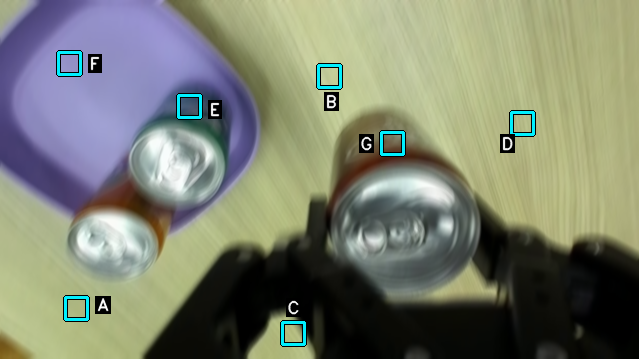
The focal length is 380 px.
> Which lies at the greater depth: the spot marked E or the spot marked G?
the spot marked E
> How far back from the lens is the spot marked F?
~29.0 cm
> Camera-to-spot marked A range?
~39.0 cm
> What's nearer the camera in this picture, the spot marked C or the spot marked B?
the spot marked B
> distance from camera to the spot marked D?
~37.2 cm
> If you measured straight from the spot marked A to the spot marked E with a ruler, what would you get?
~28.0 cm
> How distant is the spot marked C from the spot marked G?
~36.4 cm
